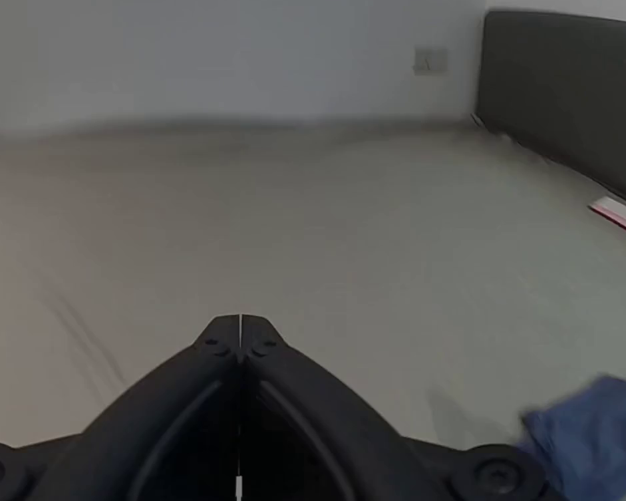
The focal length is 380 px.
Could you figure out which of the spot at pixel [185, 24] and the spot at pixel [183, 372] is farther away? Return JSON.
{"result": "spot at pixel [185, 24]"}
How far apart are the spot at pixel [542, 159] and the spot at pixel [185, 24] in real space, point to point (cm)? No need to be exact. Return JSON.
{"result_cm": 132}
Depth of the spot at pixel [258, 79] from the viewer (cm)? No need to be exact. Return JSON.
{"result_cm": 123}
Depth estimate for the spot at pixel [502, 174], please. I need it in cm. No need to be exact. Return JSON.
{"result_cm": 101}
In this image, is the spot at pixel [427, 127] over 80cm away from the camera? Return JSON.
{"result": true}
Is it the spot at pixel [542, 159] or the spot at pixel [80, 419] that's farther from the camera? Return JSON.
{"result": "spot at pixel [542, 159]"}
